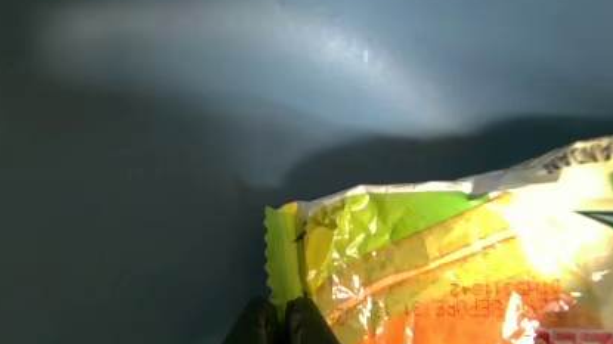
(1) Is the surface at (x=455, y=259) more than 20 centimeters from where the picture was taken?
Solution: no
